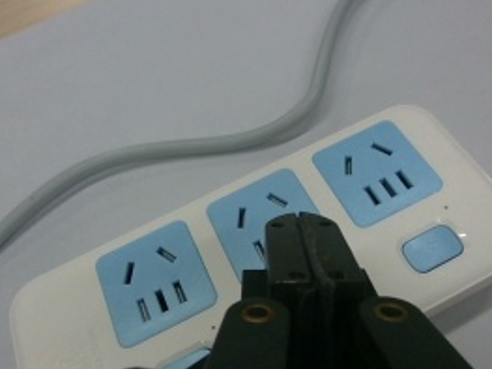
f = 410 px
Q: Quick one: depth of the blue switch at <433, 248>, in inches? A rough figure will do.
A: about 5 inches
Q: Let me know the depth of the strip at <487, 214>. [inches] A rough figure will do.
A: about 5 inches
